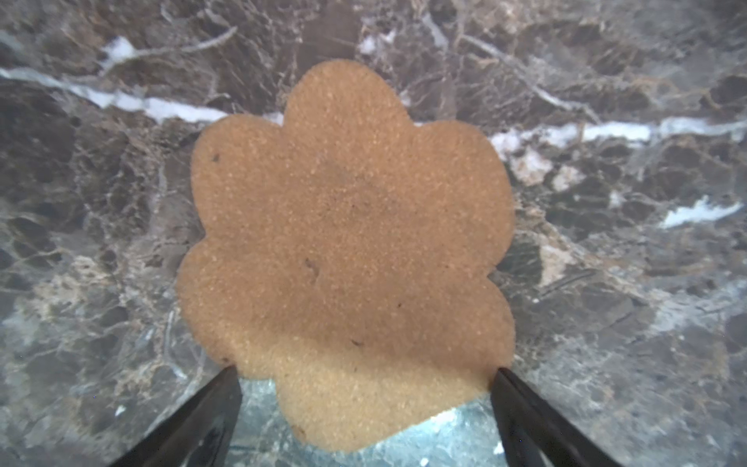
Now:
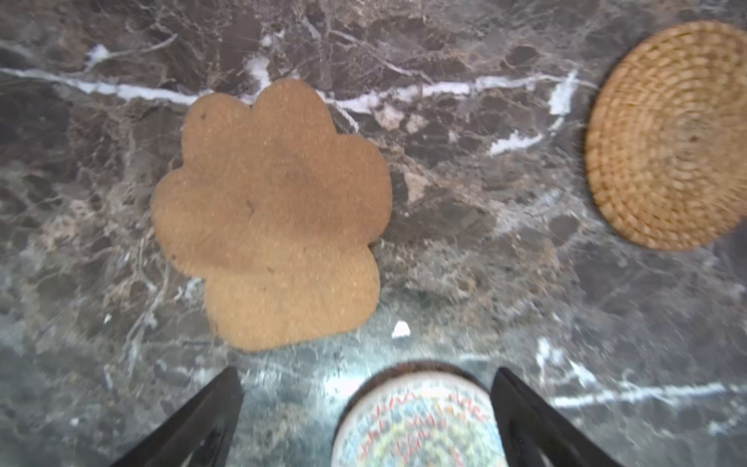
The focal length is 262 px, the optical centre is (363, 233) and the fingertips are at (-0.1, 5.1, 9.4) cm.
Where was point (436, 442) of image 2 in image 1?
out of view
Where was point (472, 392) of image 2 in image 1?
out of view
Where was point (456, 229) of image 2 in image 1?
[599, 323]
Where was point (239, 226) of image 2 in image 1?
[303, 296]
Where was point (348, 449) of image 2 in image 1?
out of view
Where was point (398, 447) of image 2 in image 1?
out of view
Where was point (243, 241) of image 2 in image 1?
[312, 315]
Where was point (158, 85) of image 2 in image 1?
[204, 102]
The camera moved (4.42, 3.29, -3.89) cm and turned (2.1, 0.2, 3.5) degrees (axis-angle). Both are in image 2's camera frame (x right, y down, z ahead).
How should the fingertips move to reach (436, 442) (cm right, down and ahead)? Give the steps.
In image 1: out of view, so can't triangulate
Depth by eye ≈ 15.0 cm
Right of the camera ≈ 4.2 cm
Down from the camera ≈ 11.2 cm
Offset = (right, down, depth) - fingertips = (4.2, 11.2, 15.0) - (-0.1, 5.1, 9.4) = (4.3, 6.1, 5.6) cm
Would the fingertips close on that exact spot? no
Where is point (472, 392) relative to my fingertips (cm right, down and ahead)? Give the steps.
In image 1: out of view, so can't triangulate
Depth by eye ≈ 14.5 cm
Right of the camera ≈ 6.0 cm
Down from the camera ≈ 8.3 cm
Offset = (right, down, depth) - fingertips = (6.0, 8.3, 14.5) - (-0.1, 5.1, 9.4) = (6.1, 3.2, 5.1) cm
Would the fingertips close on that exact spot? no
